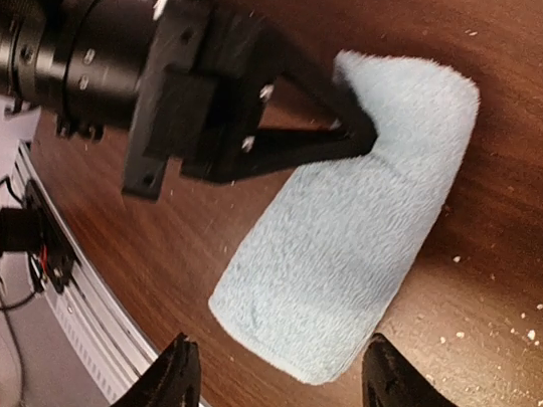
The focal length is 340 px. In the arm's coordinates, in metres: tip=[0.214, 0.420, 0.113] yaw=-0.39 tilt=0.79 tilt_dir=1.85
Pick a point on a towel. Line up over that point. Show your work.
Towel: pixel (303, 294)
Where the gripper would land: (354, 307)
Gap right in the picture ≈ -0.022 m
Gap up in the picture ≈ 0.006 m
Picture right, in the arm's axes = (cos(yaw), sin(yaw)) = (cos(-0.39), sin(-0.39)) = (0.925, -0.380)
Picture up, in the arm's axes = (-sin(yaw), cos(yaw)) = (0.380, 0.925)
Move = gap right × picture right + gap up × picture up = -0.022 × (0.925, -0.380) + 0.006 × (0.380, 0.925) = (-0.018, 0.014) m
Target = tip + move = (0.214, 0.420) + (-0.018, 0.014) = (0.196, 0.434) m
Length of the move = √((-0.018)² + 0.014²) = 0.023 m
Lined up before the move (within 0.02 m)? 0.023 ≥ 0.02, so no
